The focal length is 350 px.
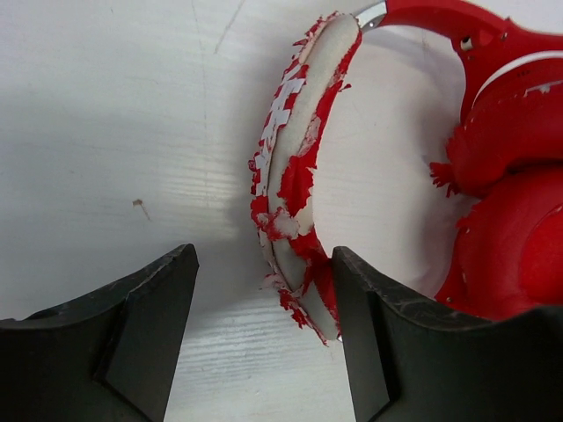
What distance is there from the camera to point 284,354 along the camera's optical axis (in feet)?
0.57

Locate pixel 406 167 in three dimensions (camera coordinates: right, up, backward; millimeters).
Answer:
(74, 26, -194)

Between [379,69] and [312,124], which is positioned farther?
[379,69]

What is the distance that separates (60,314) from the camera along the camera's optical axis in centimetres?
7.5

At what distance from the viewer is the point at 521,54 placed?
155mm

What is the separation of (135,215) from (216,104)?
5.9 cm

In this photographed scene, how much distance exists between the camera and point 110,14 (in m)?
0.13

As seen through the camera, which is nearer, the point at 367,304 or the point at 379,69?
the point at 367,304

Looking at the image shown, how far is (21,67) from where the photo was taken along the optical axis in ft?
0.41

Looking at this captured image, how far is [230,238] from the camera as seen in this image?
0.16 meters

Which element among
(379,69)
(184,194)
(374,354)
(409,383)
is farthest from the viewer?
(379,69)

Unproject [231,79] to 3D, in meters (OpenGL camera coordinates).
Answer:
(-0.019, 0.060, -0.153)

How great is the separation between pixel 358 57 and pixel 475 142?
0.07m

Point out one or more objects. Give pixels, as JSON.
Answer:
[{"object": "band", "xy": [295, 166]}]

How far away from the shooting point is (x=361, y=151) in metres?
0.18

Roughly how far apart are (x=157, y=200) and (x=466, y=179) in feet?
0.50

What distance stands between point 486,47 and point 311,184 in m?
0.11

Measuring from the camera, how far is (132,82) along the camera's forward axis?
13.9cm
